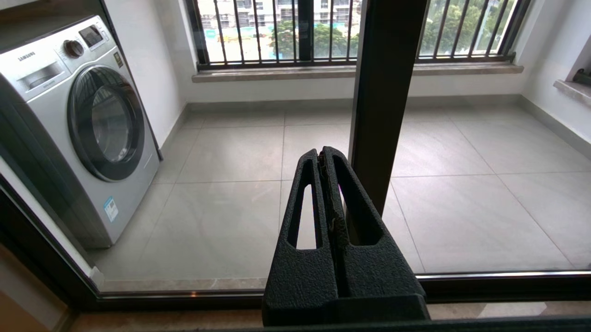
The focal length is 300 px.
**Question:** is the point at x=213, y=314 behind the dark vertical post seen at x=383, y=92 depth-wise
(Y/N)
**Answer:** Y

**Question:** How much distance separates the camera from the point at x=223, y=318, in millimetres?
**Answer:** 1084mm

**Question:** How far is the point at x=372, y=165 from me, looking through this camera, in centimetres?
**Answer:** 66.3cm

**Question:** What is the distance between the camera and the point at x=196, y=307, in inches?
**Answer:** 43.9in

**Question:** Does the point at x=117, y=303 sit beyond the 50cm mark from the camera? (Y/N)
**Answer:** Y

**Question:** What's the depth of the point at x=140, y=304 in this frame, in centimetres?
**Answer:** 111.6cm

